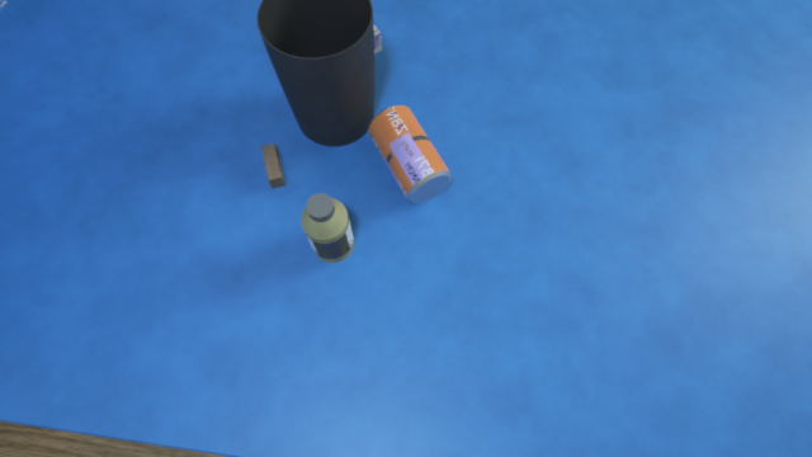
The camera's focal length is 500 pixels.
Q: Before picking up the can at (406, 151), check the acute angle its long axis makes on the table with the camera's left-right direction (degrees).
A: 62
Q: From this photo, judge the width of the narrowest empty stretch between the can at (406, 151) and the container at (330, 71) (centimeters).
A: 1.3
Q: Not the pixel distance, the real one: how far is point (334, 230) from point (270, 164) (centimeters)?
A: 17.0
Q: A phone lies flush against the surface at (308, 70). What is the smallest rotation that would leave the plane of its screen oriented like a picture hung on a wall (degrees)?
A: 1
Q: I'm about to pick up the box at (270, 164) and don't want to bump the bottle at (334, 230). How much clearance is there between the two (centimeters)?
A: 8.3
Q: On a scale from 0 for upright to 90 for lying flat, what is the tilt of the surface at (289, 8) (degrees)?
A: 2
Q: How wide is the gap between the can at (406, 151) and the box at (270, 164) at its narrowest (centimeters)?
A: 12.8
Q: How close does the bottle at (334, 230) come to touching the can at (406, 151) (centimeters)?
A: 8.1
